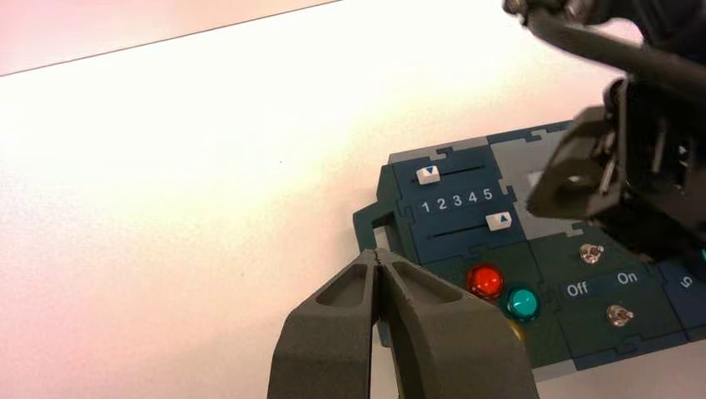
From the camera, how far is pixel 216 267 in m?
0.396

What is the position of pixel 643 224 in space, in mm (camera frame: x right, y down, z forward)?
(117, 10, 144)

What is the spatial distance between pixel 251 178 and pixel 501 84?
1.159 feet

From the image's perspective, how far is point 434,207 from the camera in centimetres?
33.0

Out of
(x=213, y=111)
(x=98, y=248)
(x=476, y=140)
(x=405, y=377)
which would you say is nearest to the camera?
(x=405, y=377)

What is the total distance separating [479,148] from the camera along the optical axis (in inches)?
13.87

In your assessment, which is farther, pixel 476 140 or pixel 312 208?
pixel 312 208

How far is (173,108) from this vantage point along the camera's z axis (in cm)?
46.9

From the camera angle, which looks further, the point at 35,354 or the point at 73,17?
the point at 73,17

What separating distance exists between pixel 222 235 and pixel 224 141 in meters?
0.123

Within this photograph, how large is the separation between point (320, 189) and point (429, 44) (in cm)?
26.8

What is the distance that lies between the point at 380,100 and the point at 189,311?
339 millimetres

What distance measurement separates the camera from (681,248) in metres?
0.142

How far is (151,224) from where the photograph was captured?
413 millimetres

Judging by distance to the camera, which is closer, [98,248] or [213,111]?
[98,248]

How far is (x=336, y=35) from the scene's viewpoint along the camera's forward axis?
514mm

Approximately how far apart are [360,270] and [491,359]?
0.051 metres

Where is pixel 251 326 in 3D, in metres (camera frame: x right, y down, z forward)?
(-0.105, 0.131, 0.375)

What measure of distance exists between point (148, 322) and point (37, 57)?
0.382 m

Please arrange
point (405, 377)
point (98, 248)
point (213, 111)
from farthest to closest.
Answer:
point (213, 111) > point (98, 248) > point (405, 377)

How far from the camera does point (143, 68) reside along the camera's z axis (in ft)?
1.615

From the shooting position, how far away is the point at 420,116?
46.6 centimetres

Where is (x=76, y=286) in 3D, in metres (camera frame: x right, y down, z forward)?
(-0.299, 0.093, 0.387)
